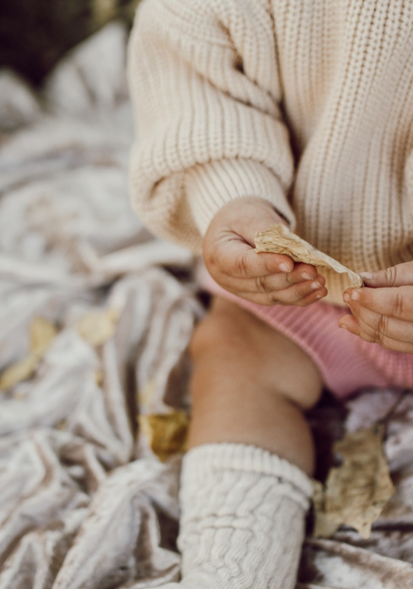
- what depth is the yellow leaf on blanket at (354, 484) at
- roughly 54.1 centimetres
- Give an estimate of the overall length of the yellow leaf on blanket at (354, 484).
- roughly 8.5 centimetres
